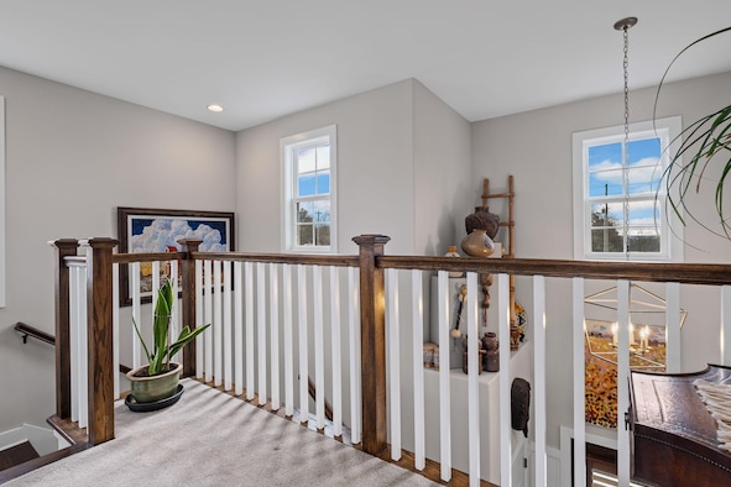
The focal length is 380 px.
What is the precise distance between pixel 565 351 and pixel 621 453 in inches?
108

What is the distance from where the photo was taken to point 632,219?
3.46 metres

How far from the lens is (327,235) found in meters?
3.98

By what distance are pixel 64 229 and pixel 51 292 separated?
532 millimetres

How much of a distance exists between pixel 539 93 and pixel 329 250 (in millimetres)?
2505

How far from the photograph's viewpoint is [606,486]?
3.56 metres

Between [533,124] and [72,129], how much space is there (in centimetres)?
431

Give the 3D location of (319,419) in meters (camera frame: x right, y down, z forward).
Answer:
(-0.24, 0.94, 2.05)

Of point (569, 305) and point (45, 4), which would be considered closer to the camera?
point (45, 4)

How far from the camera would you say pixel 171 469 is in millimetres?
1735

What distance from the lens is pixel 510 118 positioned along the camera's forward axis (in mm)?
4033

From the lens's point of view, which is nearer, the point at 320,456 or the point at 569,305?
the point at 320,456

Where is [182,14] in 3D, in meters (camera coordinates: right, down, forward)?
(-1.11, -1.40, 2.33)

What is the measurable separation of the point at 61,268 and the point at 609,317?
4330 mm

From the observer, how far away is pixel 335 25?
95.6 inches

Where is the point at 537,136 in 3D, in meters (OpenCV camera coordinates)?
(1.79, -1.11, 3.87)

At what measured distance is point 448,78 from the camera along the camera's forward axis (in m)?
3.18

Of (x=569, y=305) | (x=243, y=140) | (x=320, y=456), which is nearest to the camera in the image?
(x=320, y=456)

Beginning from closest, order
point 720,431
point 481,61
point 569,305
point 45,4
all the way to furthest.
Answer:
point 720,431, point 45,4, point 481,61, point 569,305

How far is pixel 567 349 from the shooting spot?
3.70 m

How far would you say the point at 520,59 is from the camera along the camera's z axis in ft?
9.31

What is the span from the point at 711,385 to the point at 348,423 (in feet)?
11.0

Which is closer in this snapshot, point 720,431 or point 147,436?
point 720,431
